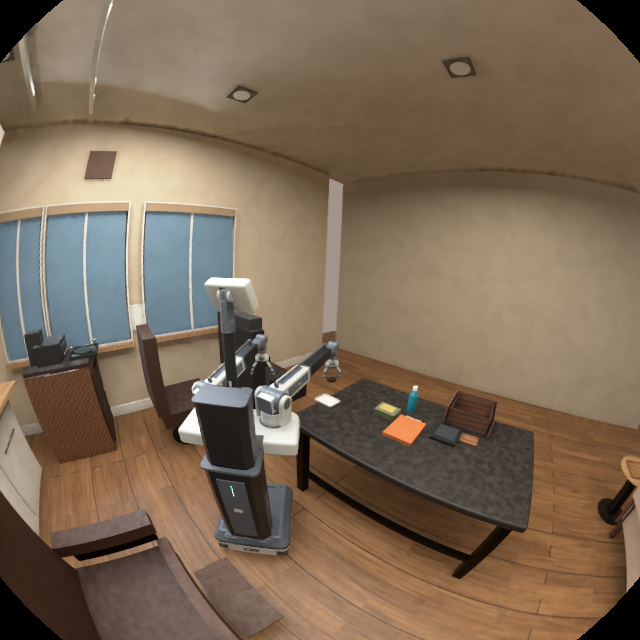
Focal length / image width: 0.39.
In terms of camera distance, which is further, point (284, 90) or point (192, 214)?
point (192, 214)

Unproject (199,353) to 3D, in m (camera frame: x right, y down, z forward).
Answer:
(-1.656, 0.460, 3.105)

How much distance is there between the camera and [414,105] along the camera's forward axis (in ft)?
5.773

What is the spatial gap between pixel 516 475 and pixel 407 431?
0.769 m

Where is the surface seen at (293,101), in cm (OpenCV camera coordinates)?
(-28.2, -232.6, 189.9)

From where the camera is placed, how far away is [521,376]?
9.572 feet

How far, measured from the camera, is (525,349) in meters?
2.858

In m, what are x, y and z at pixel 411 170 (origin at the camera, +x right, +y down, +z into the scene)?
(1.599, -2.612, 3.574)

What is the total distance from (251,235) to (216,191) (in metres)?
0.842

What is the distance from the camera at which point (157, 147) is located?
2041mm

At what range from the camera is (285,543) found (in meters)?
1.059

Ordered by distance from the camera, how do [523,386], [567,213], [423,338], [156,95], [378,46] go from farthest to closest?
[423,338]
[523,386]
[567,213]
[156,95]
[378,46]

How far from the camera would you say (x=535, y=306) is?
2693 millimetres

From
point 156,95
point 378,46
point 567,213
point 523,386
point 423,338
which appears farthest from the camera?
point 423,338

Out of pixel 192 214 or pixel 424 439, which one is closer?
pixel 424 439

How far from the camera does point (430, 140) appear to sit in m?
2.432

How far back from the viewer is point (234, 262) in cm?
326.9

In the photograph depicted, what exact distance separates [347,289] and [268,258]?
6.540 ft

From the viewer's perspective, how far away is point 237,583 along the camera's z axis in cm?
72.8

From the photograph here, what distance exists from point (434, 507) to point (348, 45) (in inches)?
147.35

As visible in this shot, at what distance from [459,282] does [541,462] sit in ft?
9.522

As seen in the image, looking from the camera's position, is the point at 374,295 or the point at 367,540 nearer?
the point at 367,540

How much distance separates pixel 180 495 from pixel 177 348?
75.05 inches
